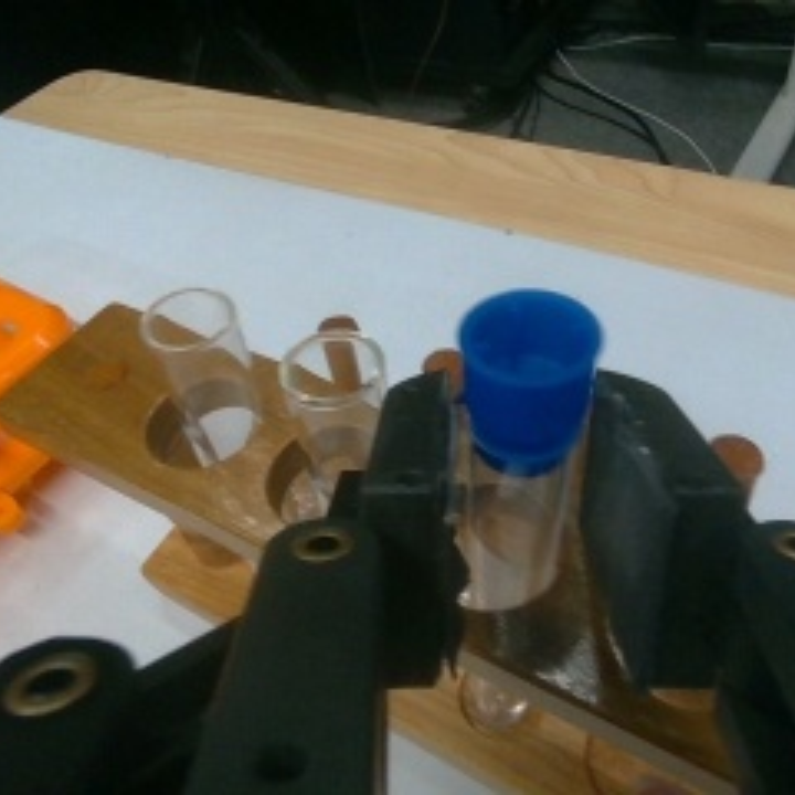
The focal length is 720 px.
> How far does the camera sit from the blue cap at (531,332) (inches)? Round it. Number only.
3
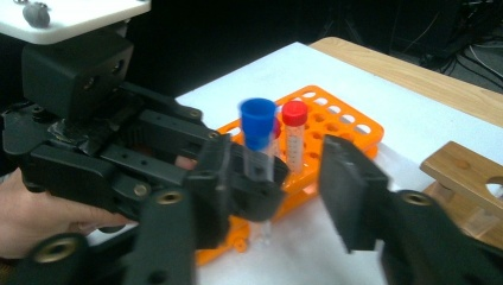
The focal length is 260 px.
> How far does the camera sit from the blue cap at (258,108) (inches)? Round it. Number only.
4
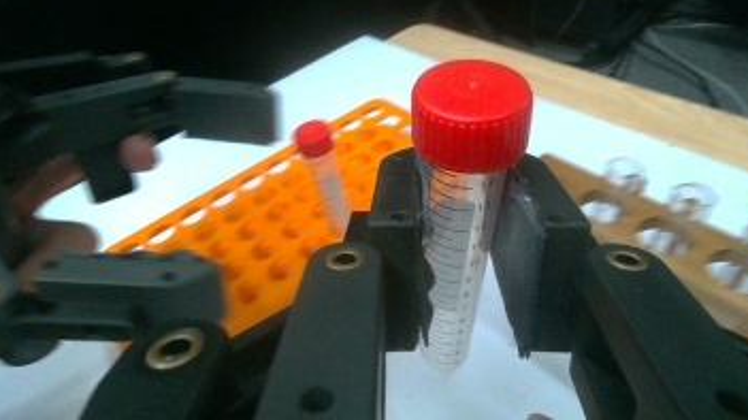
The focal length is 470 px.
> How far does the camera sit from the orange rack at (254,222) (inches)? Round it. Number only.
12
